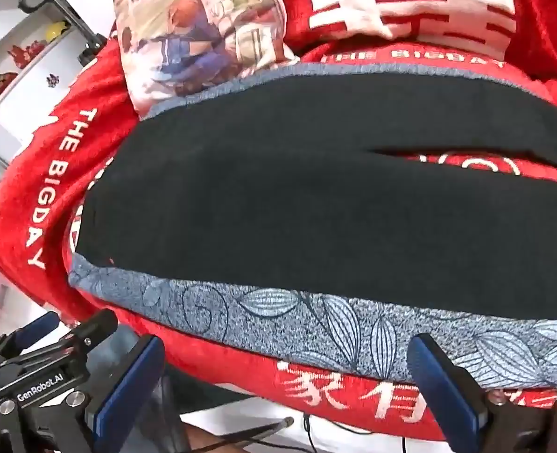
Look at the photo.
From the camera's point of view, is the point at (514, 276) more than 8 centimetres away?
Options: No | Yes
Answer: Yes
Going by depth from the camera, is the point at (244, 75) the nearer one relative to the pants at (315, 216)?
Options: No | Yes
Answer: No
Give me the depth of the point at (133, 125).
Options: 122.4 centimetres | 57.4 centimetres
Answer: 57.4 centimetres
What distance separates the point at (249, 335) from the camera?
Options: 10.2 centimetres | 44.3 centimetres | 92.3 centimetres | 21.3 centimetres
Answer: 21.3 centimetres
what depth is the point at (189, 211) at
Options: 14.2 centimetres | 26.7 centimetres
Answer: 26.7 centimetres
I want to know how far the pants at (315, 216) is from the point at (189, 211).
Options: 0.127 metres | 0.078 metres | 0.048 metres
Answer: 0.127 metres
